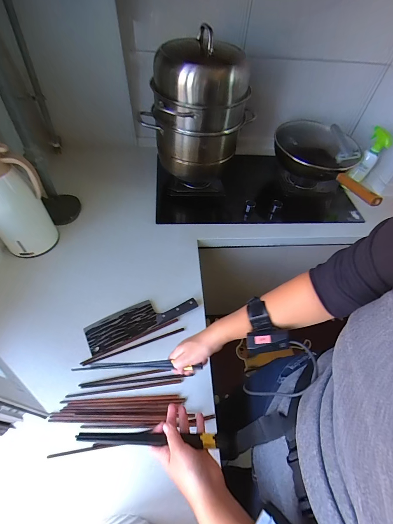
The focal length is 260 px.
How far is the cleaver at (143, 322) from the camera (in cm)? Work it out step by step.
Edges: (87, 343), (194, 298)
Physical span: about 30.3 cm
Span in pixels = sqrt((194 - 87)^2 + (343 - 298)^2) = 116 px
Depth = focal length * physical span / span in pixels = 260 * 30.3 / 116 = 67.9 cm
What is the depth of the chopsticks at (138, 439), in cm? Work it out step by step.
Edges: (76, 436), (216, 442)
Physical span: about 22.8 cm
Span in pixels = sqrt((216 - 76)^2 + (442 - 436)^2) = 140 px
Depth = focal length * physical span / span in pixels = 260 * 22.8 / 140 = 42.3 cm
